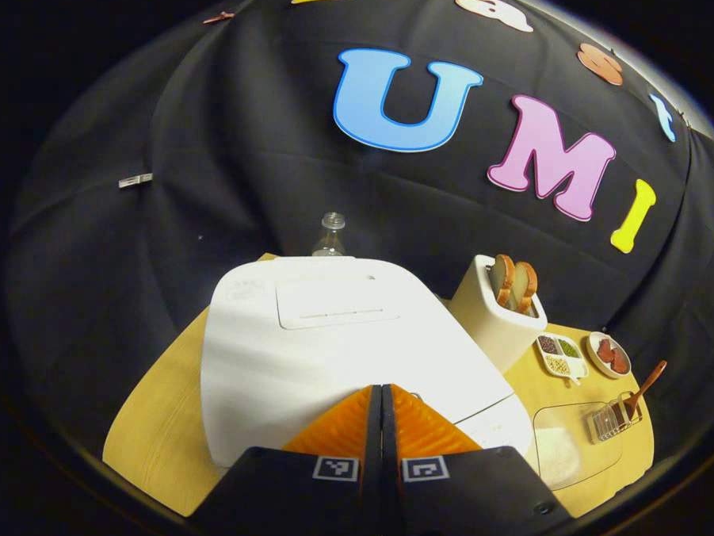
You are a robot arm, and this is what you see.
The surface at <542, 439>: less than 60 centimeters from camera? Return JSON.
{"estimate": true}
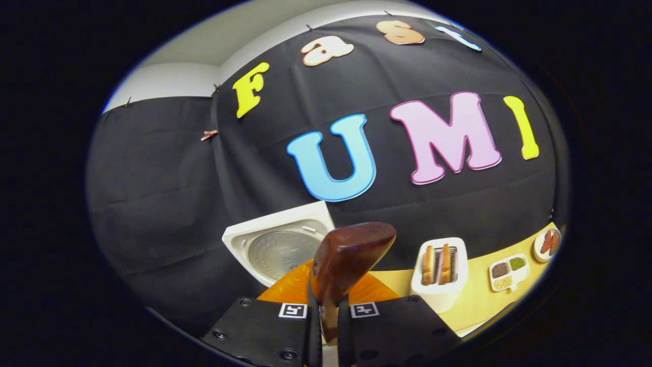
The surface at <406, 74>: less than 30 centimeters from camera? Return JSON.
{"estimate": false}
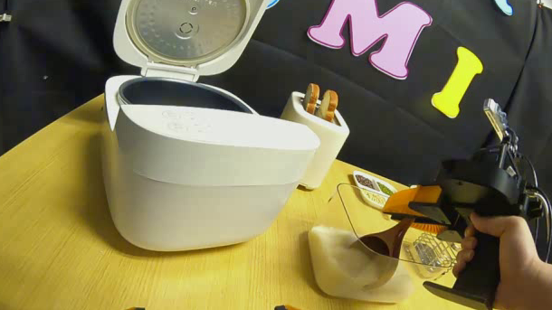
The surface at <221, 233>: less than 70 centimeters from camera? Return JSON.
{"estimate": true}
